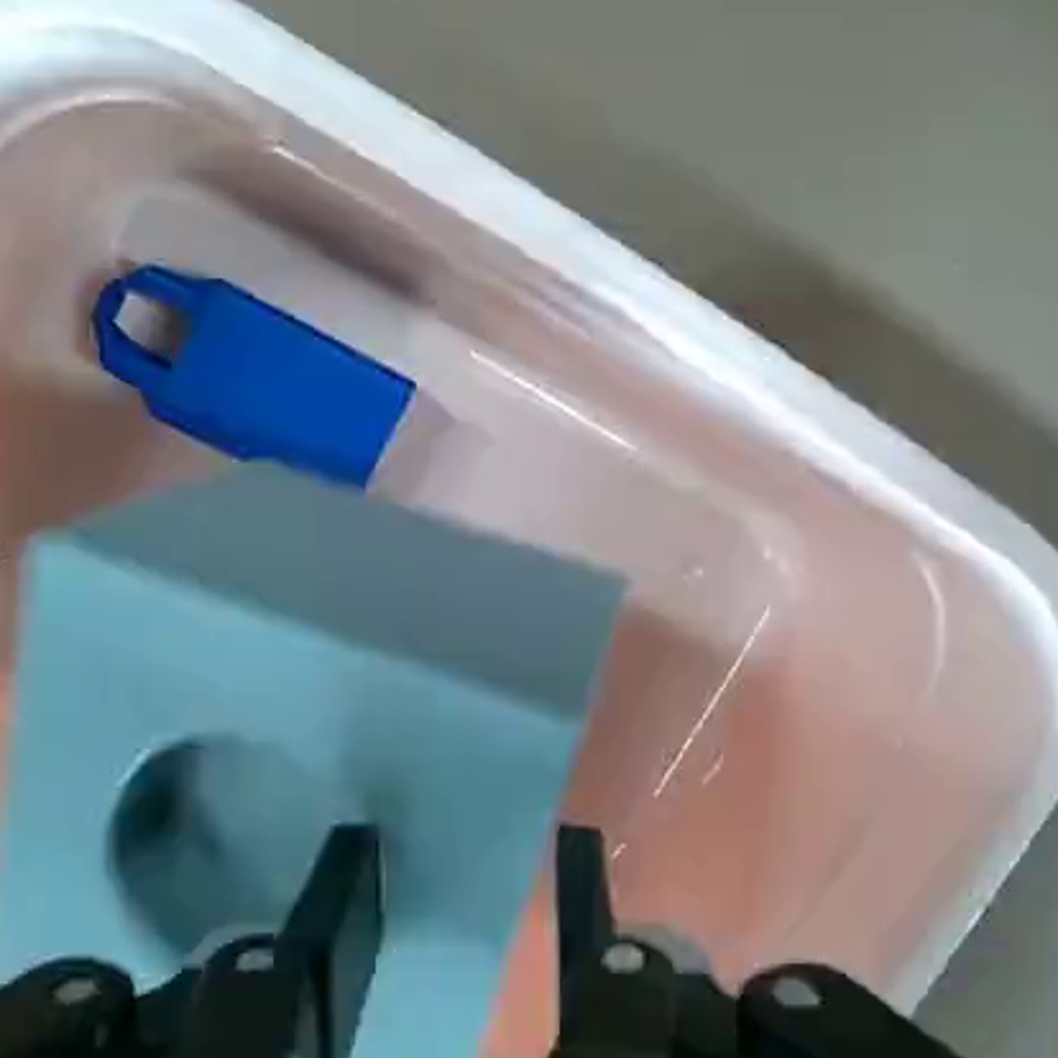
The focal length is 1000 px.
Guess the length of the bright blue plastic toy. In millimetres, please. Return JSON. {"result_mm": 102}
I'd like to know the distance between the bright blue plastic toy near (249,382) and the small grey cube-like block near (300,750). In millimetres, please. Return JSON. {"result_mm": 193}
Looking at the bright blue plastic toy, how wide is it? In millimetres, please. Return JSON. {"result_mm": 49}
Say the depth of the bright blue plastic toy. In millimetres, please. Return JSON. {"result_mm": 314}
